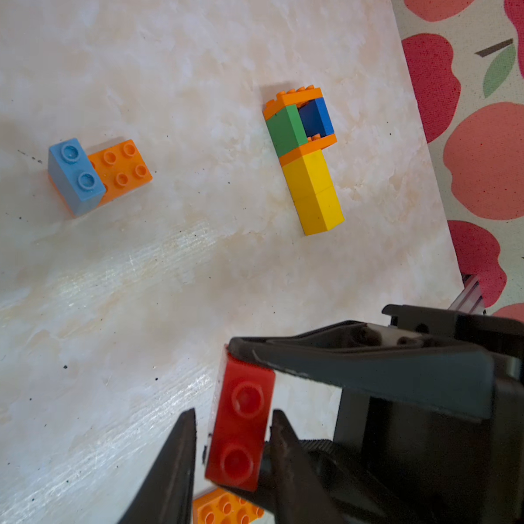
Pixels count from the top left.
Can I get the width of the red brick at x=241, y=432? Reply in plain English.
=> 15 mm, roughly.
Do you think the light blue brick at x=76, y=175 or the green brick at x=287, y=130 is closer to the camera? Reply in plain English.
=> Pretty sure it's the light blue brick.
The orange plate vs the red brick at x=241, y=432, which is nearer the lens? Reply in plain English.
=> The closer one is the red brick.
